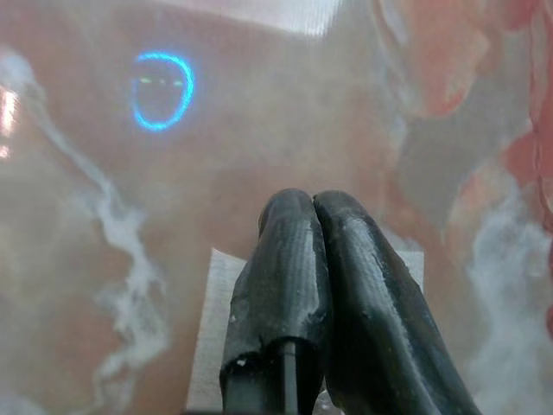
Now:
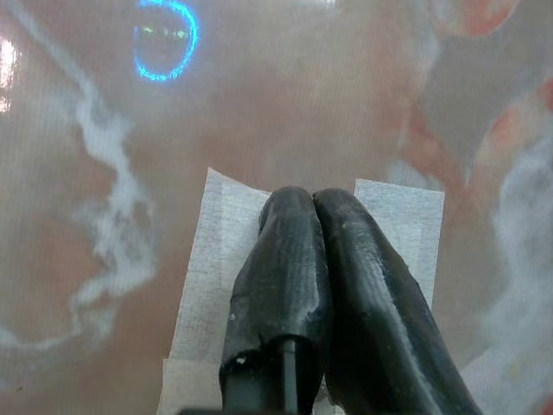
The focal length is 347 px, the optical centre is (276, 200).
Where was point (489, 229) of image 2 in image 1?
[467, 282]
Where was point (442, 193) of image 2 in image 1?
[422, 253]
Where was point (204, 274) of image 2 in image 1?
[213, 341]
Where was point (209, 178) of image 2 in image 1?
[213, 257]
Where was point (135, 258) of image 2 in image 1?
[151, 331]
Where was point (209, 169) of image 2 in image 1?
[213, 249]
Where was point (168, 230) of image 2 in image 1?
[179, 305]
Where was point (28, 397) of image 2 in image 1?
out of view
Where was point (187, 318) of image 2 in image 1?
[199, 384]
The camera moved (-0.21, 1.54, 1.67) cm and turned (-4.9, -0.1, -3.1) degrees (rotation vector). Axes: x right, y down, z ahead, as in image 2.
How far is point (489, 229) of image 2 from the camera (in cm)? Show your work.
Match in image 1: (467, 282)
Lens distortion: small
With the camera's turn undone = (467, 282) rotated by (4.9, 0.1, 3.1) degrees = (461, 261)
Parallax in y = 261 - 229 = 32 px
Pixels from centre = 261 - 200 = 61 px
Depth = (focal length * move down - pixels from centre * move ahead) / parallax = (347 * 1.54 - 61 * 1.67) / 32 = (534.38 - 101.87) / 32 = 432.51 / 32 = 13.5 cm
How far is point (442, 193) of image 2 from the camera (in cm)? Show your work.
Match in image 1: (422, 253)
Lens distortion: small
With the camera's turn undone = (422, 253) rotated by (4.9, 0.1, 3.1) degrees = (419, 231)
Parallax in y = 231 - 193 = 38 px
Pixels from centre = 231 - 200 = 31 px
Depth = (focal length * move down - pixels from centre * move ahead) / parallax = (347 * 1.54 - 31 * 1.67) / 38 = (534.38 - 51.77) / 38 = 482.61 / 38 = 12.7 cm
